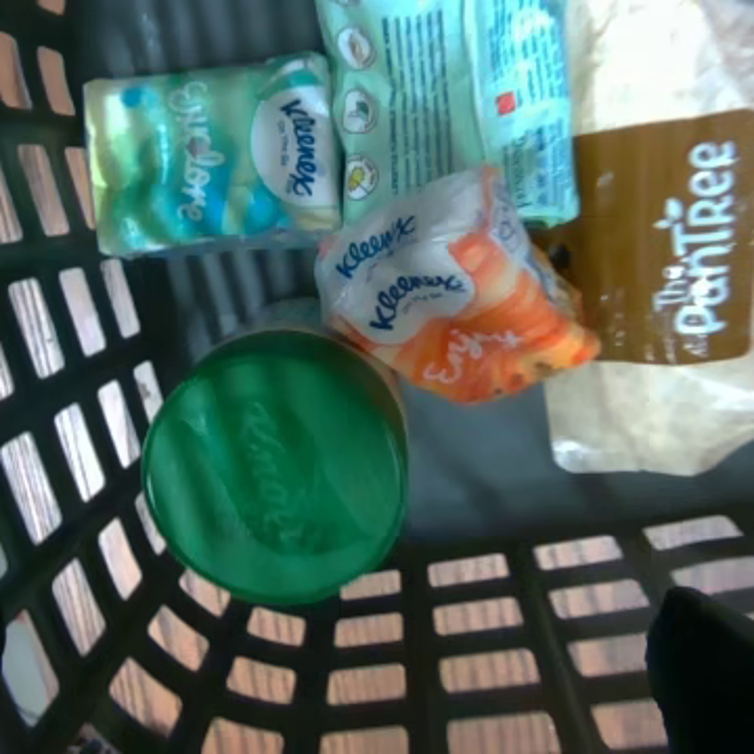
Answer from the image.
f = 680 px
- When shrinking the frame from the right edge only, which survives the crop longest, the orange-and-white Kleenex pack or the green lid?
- The green lid
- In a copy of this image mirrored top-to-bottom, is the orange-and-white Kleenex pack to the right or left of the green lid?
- Right
